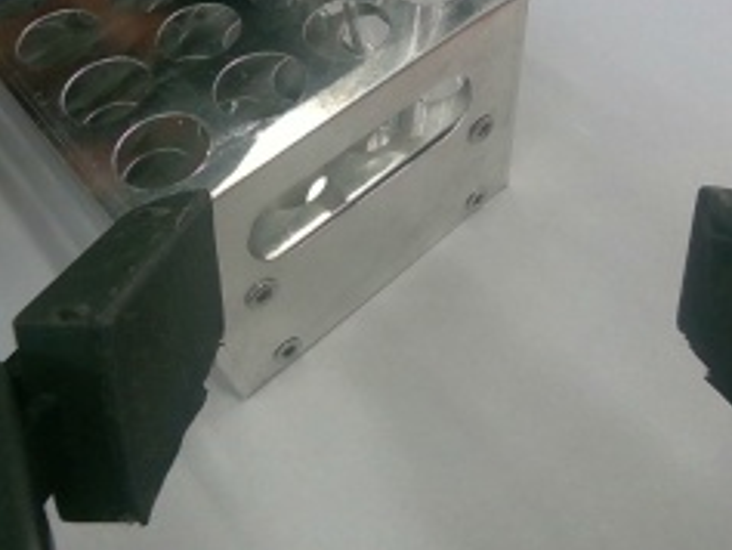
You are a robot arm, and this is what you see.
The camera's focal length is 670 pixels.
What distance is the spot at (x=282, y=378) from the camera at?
18.2 cm.
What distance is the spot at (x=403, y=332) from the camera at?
18.4 cm.
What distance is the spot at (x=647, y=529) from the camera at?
15.3 cm.
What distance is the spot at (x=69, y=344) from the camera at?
7.0 cm.
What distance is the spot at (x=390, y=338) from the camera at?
18.4 cm.
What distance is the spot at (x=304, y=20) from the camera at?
14.4 cm.
